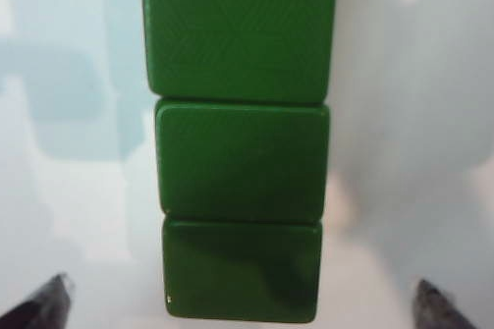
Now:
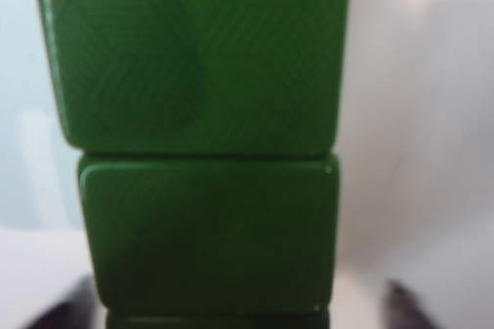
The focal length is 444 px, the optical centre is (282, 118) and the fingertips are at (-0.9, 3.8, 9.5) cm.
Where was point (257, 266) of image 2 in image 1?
[272, 184]
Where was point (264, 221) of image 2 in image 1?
[278, 150]
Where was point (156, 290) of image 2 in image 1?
[201, 200]
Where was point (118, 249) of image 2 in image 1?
[178, 167]
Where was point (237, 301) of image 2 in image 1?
[257, 211]
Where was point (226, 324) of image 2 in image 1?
[248, 230]
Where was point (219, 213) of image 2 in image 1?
[248, 142]
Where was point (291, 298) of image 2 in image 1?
[295, 210]
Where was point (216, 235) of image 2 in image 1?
[245, 159]
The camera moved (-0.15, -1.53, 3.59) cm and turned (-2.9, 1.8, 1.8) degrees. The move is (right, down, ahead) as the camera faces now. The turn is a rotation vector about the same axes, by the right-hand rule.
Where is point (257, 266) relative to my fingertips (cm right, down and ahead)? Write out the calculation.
Match in image 1: (272, 184)
Lens distortion: small
Without the rotation = (272, 184) rotated by (2.9, -1.8, -1.8) degrees = (260, 162)
Shift in y = 162 − 266 = -104 px
Pixels from centre = 162 − 118 = 44 px
Depth = (focal length × move down − pixels from centre × move ahead) ÷ shift = (444 × (-1.53) − 44 × 3.59) ÷ (-104) = (-679.32 − 157.96) ÷ (-104) = -837.28 ÷ (-104) = 8.1 cm
Right of the camera = (x − centre x) × depth ÷ focal length = (257 − 282) × 8.1 ÷ 444 = -0.5 cm
Down from the camera = (y − centre y) × depth ÷ focal length = (266 − 118) × 8.1 ÷ 444 = 2.7 cm
Offset = (right, down, depth) − fingertips = (-0.5, 2.7, 8.1) − (-0.9, 3.8, 9.5) = (0.4, -1.1, -1.4) cm
Would the fingertips close on that exact spot? maybe
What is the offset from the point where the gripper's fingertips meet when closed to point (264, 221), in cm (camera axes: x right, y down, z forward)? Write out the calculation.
Match in image 1: (278, 150)
Lens distortion: small
Without the rotation = (278, 150) rotated by (2.9, -1.8, -1.8) degrees = (265, 128)
Shift in y = 128 − 221 = -93 px
Pixels from centre = 128 − 118 = 10 px
Depth = (focal length × move down − pixels from centre × move ahead) ÷ shift = (444 × (-1.53) − 10 × 3.59) ÷ (-93) = (-679.32 − 35.9) ÷ (-93) = -715.22 ÷ (-93) = 7.7 cm
Right of the camera = (x − centre x) × depth ÷ focal length = (264 − 282) × 7.7 ÷ 444 = -0.3 cm
Down from the camera = (y − centre y) × depth ÷ focal length = (221 − 118) × 7.7 ÷ 444 = 1.8 cm
Offset = (right, down, depth) − fingertips = (-0.3, 1.8, 7.7) − (-0.9, 3.8, 9.5) = (0.6, -2.0, -1.8) cm
Would the fingertips close on that exact spot? no
